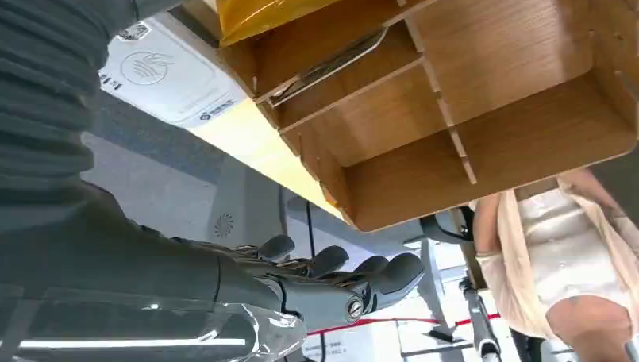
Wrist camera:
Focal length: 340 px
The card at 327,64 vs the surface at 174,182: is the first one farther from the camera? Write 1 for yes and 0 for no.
0
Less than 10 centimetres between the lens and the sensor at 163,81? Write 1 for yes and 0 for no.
0
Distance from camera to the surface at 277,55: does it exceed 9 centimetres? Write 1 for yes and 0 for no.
1
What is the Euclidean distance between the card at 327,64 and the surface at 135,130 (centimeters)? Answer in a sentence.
It comes to 150.7 centimetres.
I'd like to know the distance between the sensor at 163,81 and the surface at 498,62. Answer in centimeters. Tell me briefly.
Somewhere around 23.6 centimetres.
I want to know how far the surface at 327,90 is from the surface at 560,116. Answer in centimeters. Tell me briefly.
Roughly 16.0 centimetres.
